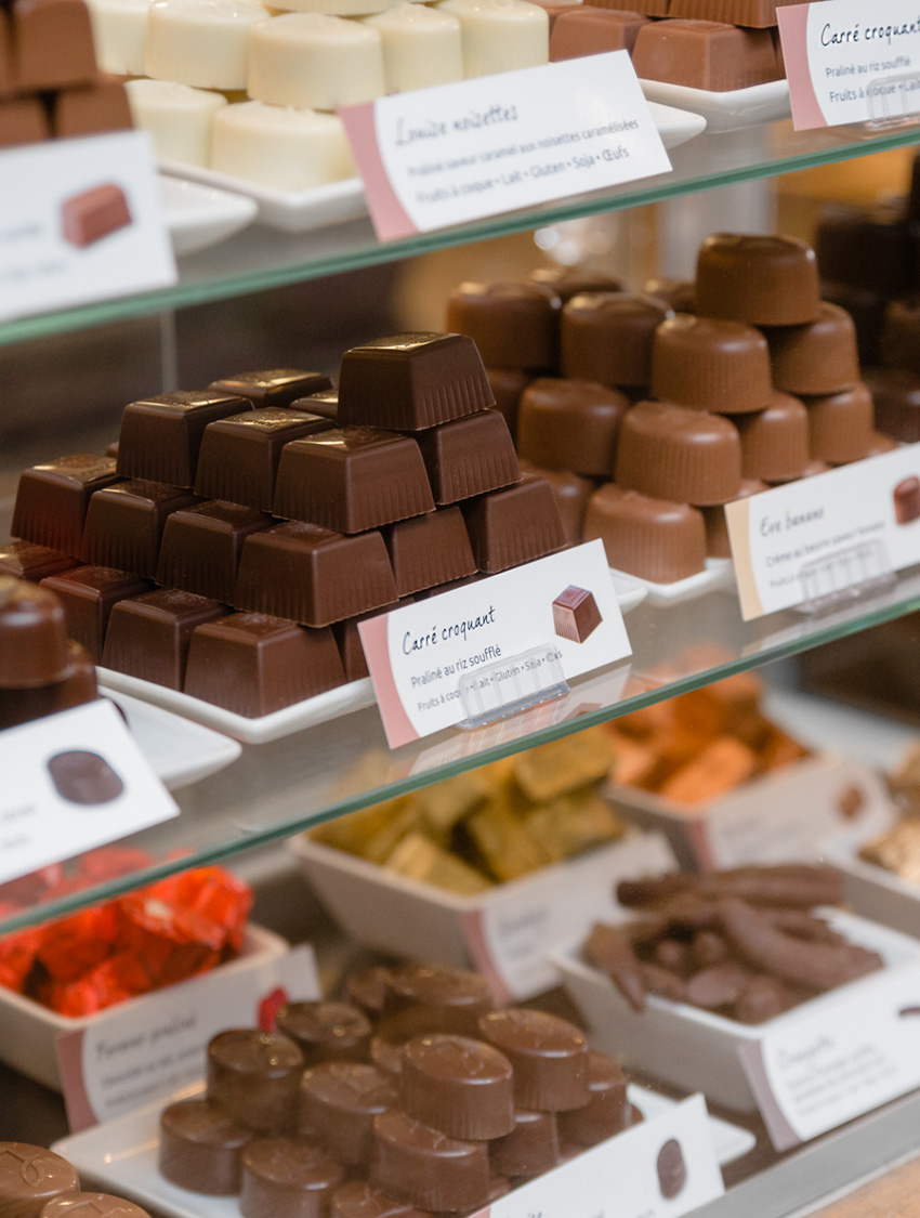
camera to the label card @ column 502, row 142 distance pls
0.595 metres
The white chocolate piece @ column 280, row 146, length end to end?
0.035 metres
